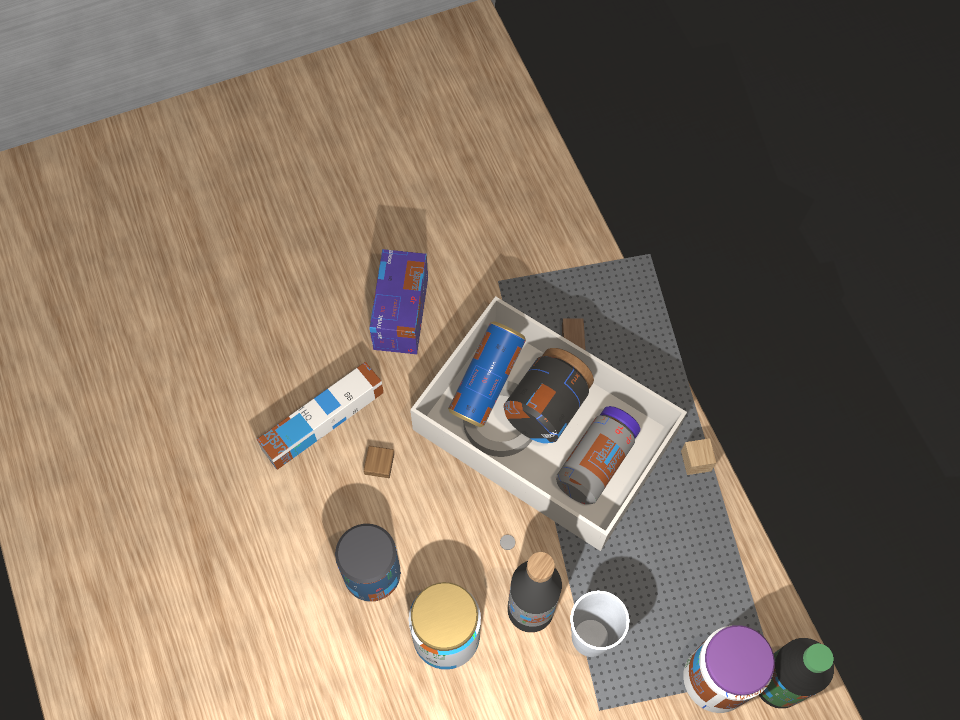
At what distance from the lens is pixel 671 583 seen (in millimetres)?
1518

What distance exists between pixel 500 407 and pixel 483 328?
11.1 centimetres

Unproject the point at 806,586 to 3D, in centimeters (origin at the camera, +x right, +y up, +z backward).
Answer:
(59.2, -41.1, -213.3)

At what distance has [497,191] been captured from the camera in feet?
5.752

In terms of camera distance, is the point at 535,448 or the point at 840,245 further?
the point at 840,245

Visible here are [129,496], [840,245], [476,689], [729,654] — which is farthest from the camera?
[840,245]

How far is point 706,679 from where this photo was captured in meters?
1.347

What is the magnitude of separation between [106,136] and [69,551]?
64.3 cm

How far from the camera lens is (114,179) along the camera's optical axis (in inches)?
69.12

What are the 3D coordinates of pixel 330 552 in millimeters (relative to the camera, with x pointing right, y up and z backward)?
(-195, -251, -1531)

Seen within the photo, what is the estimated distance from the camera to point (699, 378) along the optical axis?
2.296m

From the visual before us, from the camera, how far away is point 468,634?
1.361 meters

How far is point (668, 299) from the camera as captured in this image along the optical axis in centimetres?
236.4

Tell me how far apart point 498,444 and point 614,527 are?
18.8cm

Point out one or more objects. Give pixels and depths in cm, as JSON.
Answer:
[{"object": "jar", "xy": [445, 625], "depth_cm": 136.5}, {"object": "can", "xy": [368, 562], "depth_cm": 141.5}]

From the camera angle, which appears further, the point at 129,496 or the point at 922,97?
the point at 922,97

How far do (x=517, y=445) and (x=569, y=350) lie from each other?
14.7cm

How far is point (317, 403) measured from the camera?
156.7 cm
